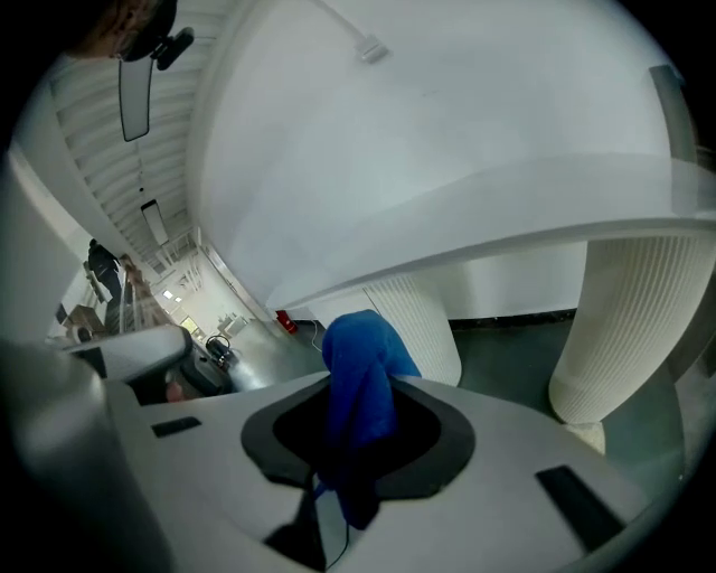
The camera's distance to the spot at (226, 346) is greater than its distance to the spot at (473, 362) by 85.4 in.
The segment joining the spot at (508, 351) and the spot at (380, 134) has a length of 41.1 in.
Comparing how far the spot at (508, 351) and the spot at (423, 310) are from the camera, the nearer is the spot at (423, 310).
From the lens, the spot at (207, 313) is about 146.7 in away.
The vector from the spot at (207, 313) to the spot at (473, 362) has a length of 223.6 in.
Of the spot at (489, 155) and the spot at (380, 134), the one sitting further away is the spot at (380, 134).
